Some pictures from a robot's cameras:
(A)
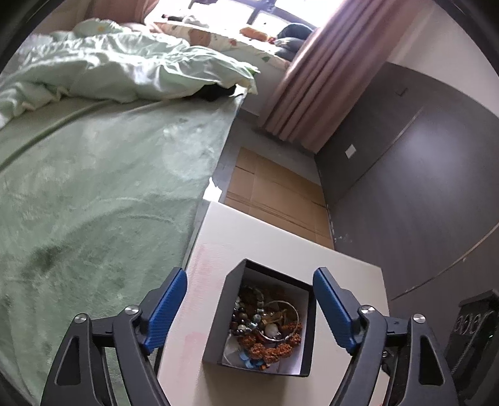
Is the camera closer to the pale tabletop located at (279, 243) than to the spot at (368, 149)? yes
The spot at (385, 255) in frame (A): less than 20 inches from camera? no
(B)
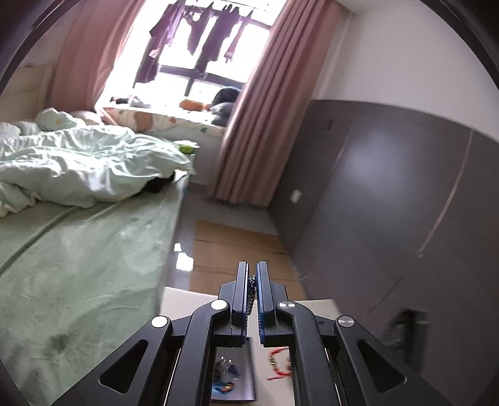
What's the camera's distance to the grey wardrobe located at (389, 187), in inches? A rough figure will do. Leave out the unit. 27
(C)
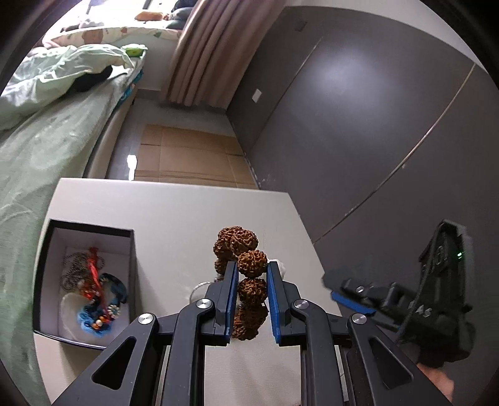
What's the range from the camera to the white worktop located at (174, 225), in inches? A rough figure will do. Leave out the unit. 10
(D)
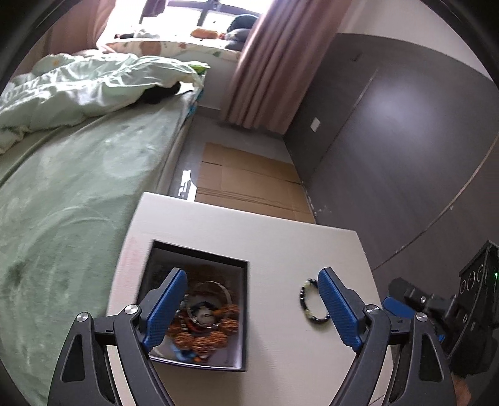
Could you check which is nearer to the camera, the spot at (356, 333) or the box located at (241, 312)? spot at (356, 333)
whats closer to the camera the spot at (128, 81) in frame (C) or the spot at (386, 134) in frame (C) spot at (386, 134) in frame (C)
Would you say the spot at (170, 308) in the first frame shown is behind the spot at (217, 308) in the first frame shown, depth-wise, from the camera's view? no
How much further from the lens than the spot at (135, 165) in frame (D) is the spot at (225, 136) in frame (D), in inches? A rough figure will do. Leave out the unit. 42
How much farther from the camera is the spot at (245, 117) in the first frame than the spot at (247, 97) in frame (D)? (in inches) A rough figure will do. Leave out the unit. 13
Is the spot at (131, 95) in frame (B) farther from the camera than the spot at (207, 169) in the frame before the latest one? yes
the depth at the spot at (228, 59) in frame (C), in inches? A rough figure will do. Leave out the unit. 42
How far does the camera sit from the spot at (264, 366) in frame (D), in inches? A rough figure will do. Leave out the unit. 7
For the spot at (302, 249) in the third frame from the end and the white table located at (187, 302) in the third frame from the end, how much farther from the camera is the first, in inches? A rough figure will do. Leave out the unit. 35
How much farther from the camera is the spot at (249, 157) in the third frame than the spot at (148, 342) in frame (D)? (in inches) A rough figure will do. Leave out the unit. 45
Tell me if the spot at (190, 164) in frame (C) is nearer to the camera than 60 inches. yes
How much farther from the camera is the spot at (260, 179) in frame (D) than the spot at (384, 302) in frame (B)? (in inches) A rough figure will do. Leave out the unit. 22
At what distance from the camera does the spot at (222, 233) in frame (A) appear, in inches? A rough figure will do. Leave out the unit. 11
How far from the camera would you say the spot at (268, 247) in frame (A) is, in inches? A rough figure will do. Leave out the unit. 12
